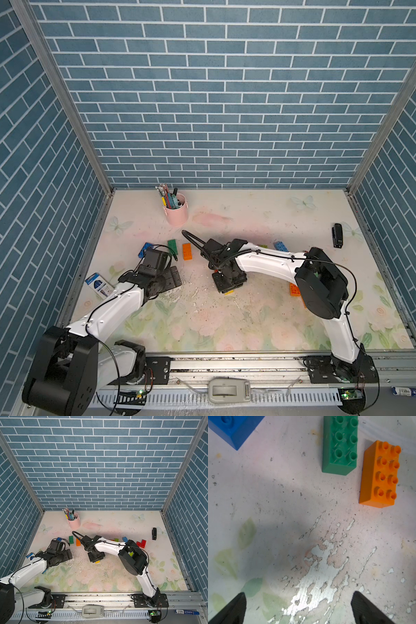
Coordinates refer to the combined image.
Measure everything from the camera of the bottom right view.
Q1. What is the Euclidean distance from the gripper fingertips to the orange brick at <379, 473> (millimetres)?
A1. 139 millimeters

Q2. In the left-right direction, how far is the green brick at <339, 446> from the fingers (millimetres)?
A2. right: 43 millimeters

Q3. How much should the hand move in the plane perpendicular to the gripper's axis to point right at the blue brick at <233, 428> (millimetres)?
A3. left: 58 millimeters, up: 114 millimeters

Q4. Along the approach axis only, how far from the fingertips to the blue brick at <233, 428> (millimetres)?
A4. 66 millimeters

